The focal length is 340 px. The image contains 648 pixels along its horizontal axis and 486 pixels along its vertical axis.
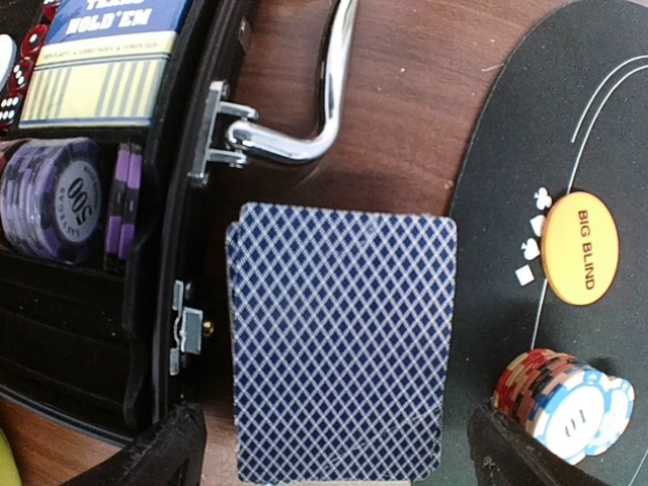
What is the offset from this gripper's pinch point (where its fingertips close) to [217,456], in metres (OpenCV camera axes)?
(-0.048, 0.030, 0.022)

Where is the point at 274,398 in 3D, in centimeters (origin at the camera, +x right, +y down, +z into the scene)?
(-1.6, 4.0, 8.8)

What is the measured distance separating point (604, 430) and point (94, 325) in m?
0.226

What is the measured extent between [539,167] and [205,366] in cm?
15.5

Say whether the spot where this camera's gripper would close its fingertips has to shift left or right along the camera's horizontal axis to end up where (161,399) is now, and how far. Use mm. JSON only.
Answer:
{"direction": "left", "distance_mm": 50}

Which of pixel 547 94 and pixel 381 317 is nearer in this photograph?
pixel 381 317

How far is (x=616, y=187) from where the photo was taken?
0.410 ft

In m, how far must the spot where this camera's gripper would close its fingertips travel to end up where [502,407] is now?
0.067

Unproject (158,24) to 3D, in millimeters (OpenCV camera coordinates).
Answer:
(-59, -77, 87)

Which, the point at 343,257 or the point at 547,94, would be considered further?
the point at 547,94

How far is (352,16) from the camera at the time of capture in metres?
0.111

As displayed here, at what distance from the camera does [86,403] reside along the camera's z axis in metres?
0.088

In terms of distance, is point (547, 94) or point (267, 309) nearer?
point (267, 309)

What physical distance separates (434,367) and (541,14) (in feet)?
0.593

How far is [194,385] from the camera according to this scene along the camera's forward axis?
0.107 m

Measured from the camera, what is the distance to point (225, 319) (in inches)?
4.55

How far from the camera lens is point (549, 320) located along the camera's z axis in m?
0.122

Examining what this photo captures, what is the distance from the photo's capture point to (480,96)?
12.3 cm

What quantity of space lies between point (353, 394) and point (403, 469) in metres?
0.033

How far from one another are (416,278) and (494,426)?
0.047m

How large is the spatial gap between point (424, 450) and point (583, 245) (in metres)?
0.105

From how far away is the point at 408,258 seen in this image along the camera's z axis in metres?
0.093

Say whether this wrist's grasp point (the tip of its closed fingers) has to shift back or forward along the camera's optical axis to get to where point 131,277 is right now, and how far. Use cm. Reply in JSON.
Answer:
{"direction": "back", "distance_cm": 1.8}

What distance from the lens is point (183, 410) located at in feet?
0.279

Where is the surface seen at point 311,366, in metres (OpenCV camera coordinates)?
(-0.006, 0.031, 0.090)
